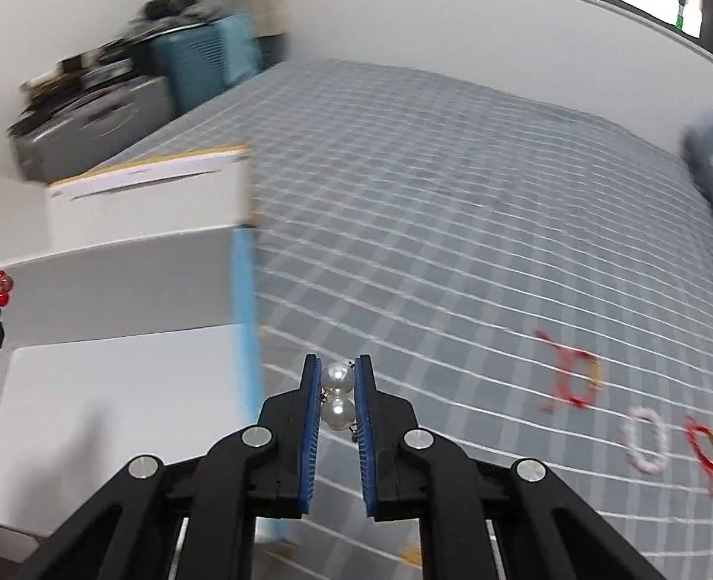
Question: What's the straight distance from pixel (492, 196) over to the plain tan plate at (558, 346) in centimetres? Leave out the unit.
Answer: can't see any plain tan plate

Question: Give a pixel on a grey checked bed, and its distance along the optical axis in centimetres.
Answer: (450, 225), 52.2 cm

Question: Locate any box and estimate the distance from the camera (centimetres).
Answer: (124, 306), 30.5 cm

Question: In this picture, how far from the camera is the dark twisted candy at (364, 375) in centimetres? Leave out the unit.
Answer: can't see any dark twisted candy

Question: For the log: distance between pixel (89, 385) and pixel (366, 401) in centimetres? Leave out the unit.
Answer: 33.5

